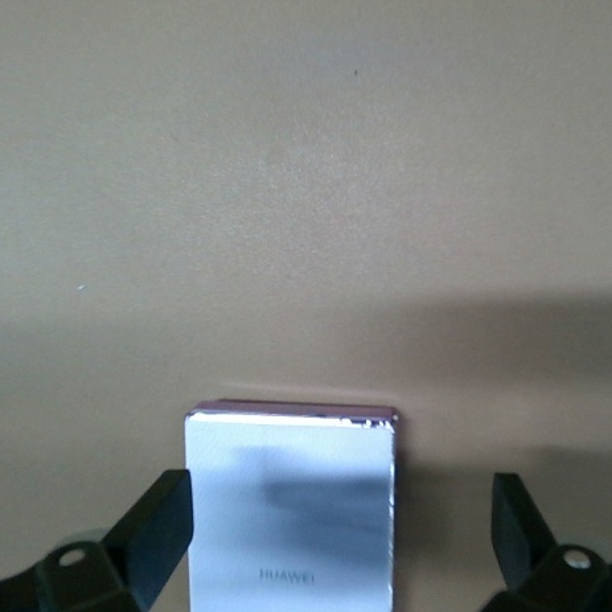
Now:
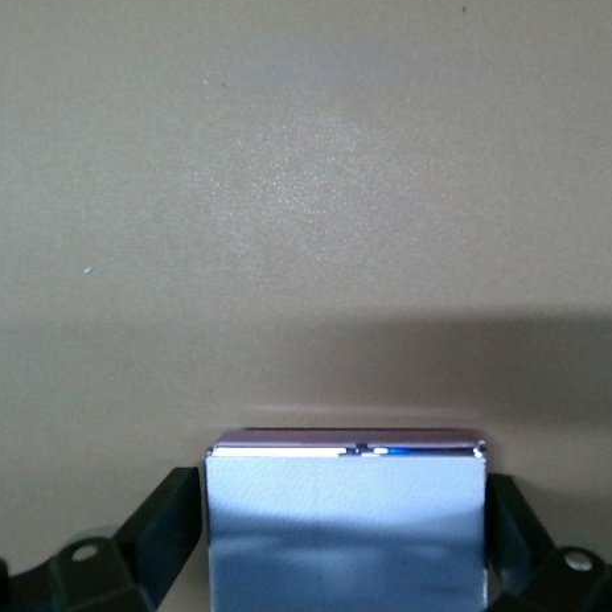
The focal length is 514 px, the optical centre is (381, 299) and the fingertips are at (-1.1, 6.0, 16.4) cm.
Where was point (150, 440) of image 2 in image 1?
[136, 417]
